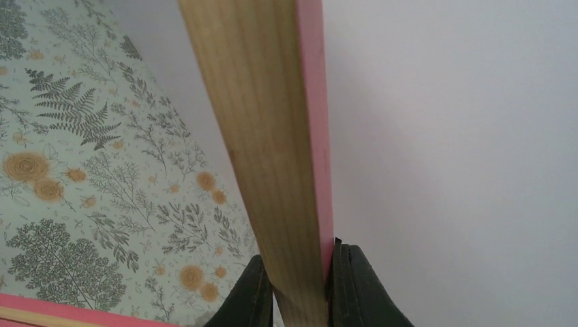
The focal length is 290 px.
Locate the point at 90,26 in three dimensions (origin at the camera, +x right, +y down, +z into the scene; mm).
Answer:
(-375, -262, 544)

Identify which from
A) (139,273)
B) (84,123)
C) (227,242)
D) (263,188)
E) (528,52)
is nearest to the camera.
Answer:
(263,188)

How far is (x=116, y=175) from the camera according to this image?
1.530ft

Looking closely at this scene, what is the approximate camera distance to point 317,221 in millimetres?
64

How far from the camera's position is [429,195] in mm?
381

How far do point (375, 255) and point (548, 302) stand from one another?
211 mm

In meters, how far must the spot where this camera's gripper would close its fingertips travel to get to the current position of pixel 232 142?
0.057

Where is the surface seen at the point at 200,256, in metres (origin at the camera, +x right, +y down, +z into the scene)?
(-0.155, 0.156, 0.505)

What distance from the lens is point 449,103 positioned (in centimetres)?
33.0

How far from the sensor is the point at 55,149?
16.69 inches

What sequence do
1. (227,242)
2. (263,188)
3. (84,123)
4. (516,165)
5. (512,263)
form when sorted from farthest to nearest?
(227,242) > (84,123) > (512,263) > (516,165) > (263,188)

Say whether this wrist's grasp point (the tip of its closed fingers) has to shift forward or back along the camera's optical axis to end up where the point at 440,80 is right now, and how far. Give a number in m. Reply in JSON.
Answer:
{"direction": "forward", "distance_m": 0.232}

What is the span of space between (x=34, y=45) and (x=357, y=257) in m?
0.615

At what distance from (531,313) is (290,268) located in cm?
45.2

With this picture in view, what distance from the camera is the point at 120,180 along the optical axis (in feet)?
1.531

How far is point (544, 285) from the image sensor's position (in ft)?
1.136

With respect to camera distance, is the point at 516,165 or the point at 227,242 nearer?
the point at 516,165

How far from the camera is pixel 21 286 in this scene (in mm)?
344

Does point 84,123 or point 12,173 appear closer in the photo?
point 12,173

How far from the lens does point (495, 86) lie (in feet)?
0.991

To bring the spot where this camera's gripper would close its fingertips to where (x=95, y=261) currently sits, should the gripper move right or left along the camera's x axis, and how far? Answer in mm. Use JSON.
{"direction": "left", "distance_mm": 271}

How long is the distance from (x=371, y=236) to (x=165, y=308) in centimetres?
33.0

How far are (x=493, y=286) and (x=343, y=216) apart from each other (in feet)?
0.712

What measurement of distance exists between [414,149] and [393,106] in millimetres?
61

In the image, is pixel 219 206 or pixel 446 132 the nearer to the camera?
pixel 446 132

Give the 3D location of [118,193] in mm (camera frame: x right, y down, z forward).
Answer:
(-270, 42, 457)

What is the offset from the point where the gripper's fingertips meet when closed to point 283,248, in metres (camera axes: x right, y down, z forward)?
(-0.003, -0.014, -0.024)
